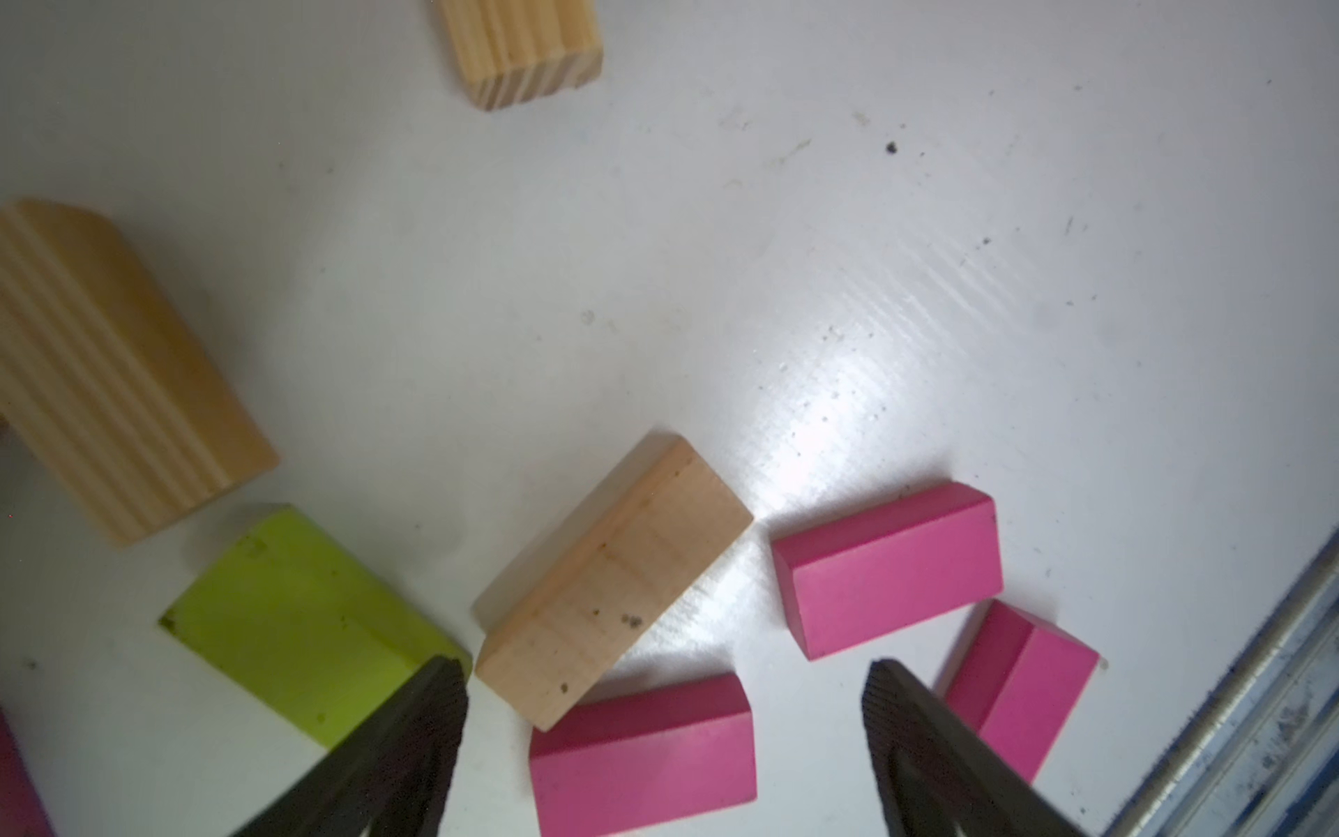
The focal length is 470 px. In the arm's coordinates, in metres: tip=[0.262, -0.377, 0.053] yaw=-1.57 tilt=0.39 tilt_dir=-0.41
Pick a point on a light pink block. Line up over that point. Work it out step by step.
Light pink block: at (644, 759)
Where the gripper would land: (654, 624)
Offset right in the image ~ -0.003 m
Offset up in the image ~ -0.035 m
Image right, in the arm's axes = (cos(yaw), sin(yaw)) = (cos(-1.57), sin(-1.57)) = (0.001, -1.000)
Image up, in the arm's axes = (-sin(yaw), cos(yaw)) = (1.000, 0.001)
Move = offset right * image right + offset up * image up = -0.003 * (0.001, -1.000) + (-0.035) * (1.000, 0.001) = (-0.035, 0.003) m
Goal = tip + move = (0.262, -0.377) + (-0.035, 0.003) = (0.227, -0.374) m
Distance to move = sqrt((-0.035)**2 + 0.003**2) = 0.035 m
Lined up before moving (within 0.02 m)? 0.035 >= 0.02, so no
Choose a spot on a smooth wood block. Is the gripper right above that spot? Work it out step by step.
Smooth wood block: at (118, 402)
Where the gripper would land: (654, 624)
Offset right in the image ~ -0.105 m
Offset up in the image ~ 0.053 m
Image right, in the arm's axes = (cos(yaw), sin(yaw)) = (cos(-1.57), sin(-1.57)) = (0.001, -1.000)
Image up, in the arm's axes = (-sin(yaw), cos(yaw)) = (1.000, 0.001)
Move = offset right * image right + offset up * image up = -0.105 * (0.001, -1.000) + 0.053 * (1.000, 0.001) = (0.053, 0.105) m
Goal = tip + move = (0.262, -0.377) + (0.053, 0.105) = (0.315, -0.272) m
Distance to move = sqrt(0.053**2 + 0.105**2) = 0.118 m
Lined up (within 0.02 m)? 0.118 >= 0.02, so no
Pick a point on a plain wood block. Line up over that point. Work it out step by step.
Plain wood block: at (671, 524)
Where the gripper would land: (654, 624)
Offset right in the image ~ 0.005 m
Offset up in the image ~ 0.024 m
Image right, in the arm's axes = (cos(yaw), sin(yaw)) = (cos(-1.57), sin(-1.57)) = (0.001, -1.000)
Image up, in the arm's axes = (-sin(yaw), cos(yaw)) = (1.000, 0.001)
Move = offset right * image right + offset up * image up = 0.005 * (0.001, -1.000) + 0.024 * (1.000, 0.001) = (0.024, -0.005) m
Goal = tip + move = (0.262, -0.377) + (0.024, -0.005) = (0.286, -0.382) m
Distance to move = sqrt(0.024**2 + (-0.005)**2) = 0.025 m
Lined up before moving (within 0.02 m)? 0.025 >= 0.02, so no
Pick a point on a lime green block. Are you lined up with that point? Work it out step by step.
Lime green block: at (286, 614)
Where the gripper would land: (654, 624)
Offset right in the image ~ -0.082 m
Offset up in the image ~ 0.008 m
Image right, in the arm's axes = (cos(yaw), sin(yaw)) = (cos(-1.57), sin(-1.57)) = (0.001, -1.000)
Image up, in the arm's axes = (-sin(yaw), cos(yaw)) = (1.000, 0.001)
Move = offset right * image right + offset up * image up = -0.082 * (0.001, -1.000) + 0.008 * (1.000, 0.001) = (0.008, 0.082) m
Goal = tip + move = (0.262, -0.377) + (0.008, 0.082) = (0.270, -0.295) m
Distance to move = sqrt(0.008**2 + 0.082**2) = 0.082 m
Lined up (within 0.02 m)? 0.082 >= 0.02, so no
